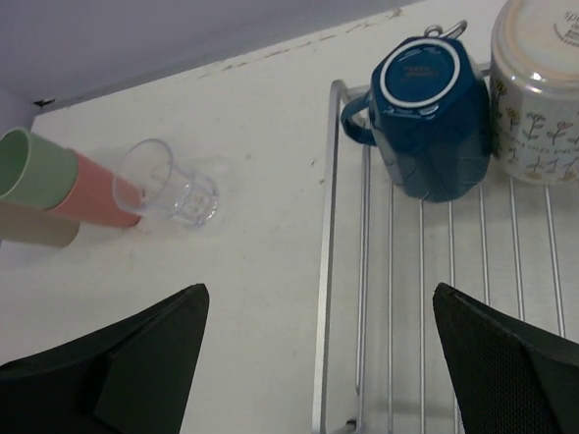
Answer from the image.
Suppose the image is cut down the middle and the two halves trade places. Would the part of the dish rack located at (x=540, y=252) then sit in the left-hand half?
yes
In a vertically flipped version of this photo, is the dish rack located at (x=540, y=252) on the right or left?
right
